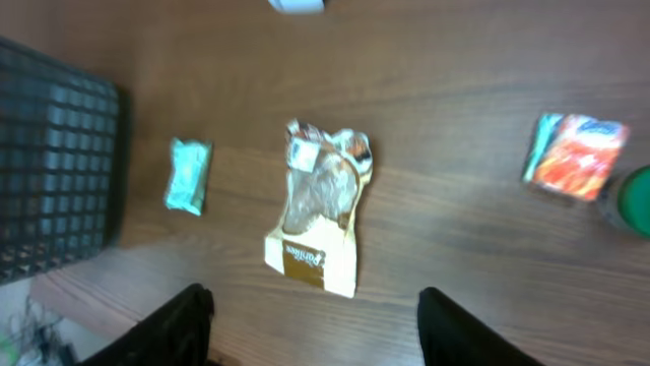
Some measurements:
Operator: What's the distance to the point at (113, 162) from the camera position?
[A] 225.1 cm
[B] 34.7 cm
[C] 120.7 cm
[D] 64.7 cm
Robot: D
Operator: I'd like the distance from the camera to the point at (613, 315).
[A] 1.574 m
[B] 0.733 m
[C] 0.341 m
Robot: C
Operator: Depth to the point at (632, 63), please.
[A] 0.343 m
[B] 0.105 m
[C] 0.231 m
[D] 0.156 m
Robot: A
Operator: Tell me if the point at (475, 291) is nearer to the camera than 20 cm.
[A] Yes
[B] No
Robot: B
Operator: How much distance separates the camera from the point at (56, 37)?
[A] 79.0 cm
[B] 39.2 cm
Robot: A
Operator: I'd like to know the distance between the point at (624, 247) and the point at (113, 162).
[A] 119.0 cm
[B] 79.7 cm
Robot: B
